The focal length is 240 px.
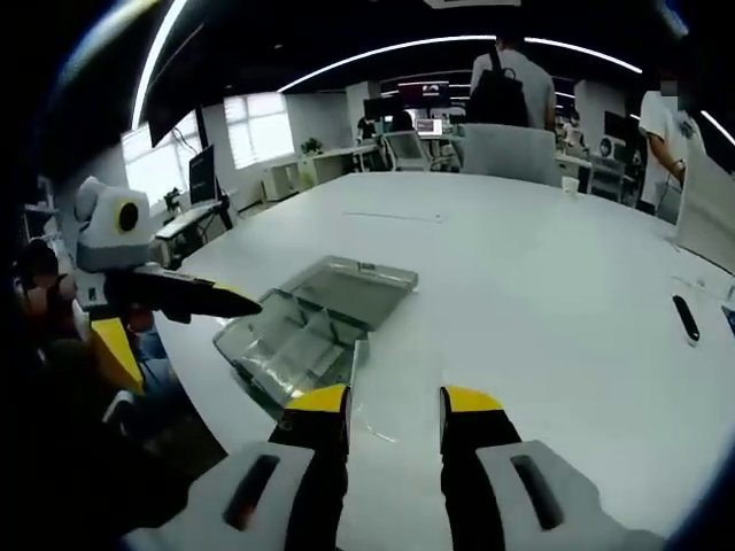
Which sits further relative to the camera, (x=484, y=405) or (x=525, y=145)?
(x=525, y=145)

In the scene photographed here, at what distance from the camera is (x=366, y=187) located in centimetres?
94.0

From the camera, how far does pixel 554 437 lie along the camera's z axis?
143mm

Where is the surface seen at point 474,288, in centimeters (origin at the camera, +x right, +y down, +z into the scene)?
(12.7, 1.2, 33.4)

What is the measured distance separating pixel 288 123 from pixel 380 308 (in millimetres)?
5958

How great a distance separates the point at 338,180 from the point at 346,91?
622.4 cm

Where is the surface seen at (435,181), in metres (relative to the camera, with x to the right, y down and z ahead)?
(0.198, -0.397, 0.911)

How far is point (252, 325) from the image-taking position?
0.285 metres

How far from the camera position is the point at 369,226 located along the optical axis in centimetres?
57.2

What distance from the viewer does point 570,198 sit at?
2.253 feet

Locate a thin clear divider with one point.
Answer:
(358, 379)

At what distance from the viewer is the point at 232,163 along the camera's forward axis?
148.02 inches

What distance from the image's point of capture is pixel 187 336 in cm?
30.8

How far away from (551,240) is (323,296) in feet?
1.519

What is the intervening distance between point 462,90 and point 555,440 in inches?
244.71

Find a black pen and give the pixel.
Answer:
(686, 318)

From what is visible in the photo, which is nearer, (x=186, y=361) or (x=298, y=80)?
(x=186, y=361)

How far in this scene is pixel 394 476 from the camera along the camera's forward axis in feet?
0.485

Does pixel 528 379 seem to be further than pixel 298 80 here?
No
